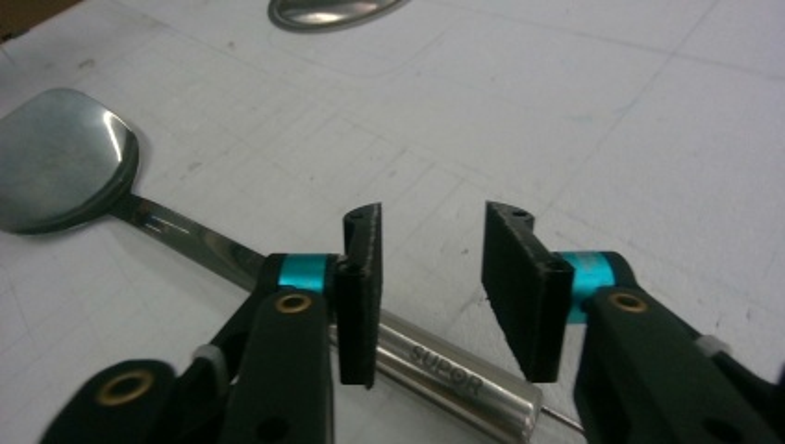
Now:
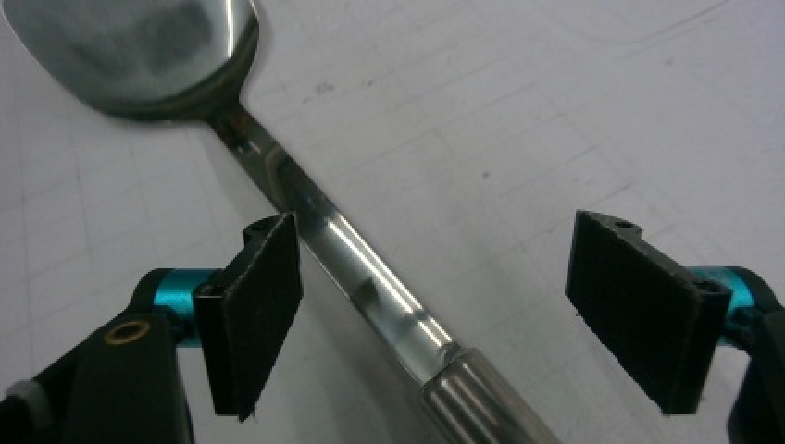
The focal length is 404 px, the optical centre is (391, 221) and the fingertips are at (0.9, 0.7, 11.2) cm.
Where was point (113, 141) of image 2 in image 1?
[38, 253]
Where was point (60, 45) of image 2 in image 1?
out of view
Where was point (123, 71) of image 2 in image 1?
[36, 202]
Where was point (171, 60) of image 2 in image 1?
[73, 182]
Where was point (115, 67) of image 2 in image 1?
[30, 202]
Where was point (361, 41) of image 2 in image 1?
[216, 129]
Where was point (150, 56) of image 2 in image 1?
[56, 185]
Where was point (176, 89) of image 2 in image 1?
[82, 201]
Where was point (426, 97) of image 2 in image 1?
[265, 146]
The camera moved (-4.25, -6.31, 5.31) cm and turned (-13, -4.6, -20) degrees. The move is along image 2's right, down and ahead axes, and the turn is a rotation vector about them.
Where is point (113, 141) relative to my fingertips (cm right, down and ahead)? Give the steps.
Same point in image 1: (38, 253)
Lens distortion: small
With the camera's turn undone = (38, 253) rotated by (13, 4.6, 20) degrees = (104, 48)
Disparity in y = 48 - 141 = -93 px
Pixels from centre = 48 - 221 = -173 px
Depth = (focal length * move down - pixels from centre * move ahead) / disparity = (404 * (-6.31) - (-173) * 5.31) / (-93) = (-2549.24 - (-918.63)) / (-93) = -1630.61 / (-93) = 17.5 cm
Right of the camera ≈ -12.2 cm
Down from the camera ≈ -3.5 cm
Offset = (right, down, depth) - fingertips = (-12.2, -3.5, 17.5) - (0.9, 0.7, 11.2) = (-13.1, -4.2, 6.3) cm
Would the fingertips close on that exact spot? no
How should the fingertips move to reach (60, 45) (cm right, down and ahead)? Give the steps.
Same point in image 1: out of view, so can't triangulate
Estimated depth ≈ 17.6 cm
Right of the camera ≈ -14.6 cm
Down from the camera ≈ -7.8 cm
Offset = (right, down, depth) - fingertips = (-14.6, -7.8, 17.6) - (0.9, 0.7, 11.2) = (-15.5, -8.5, 6.4) cm
Would the fingertips close on that exact spot? no
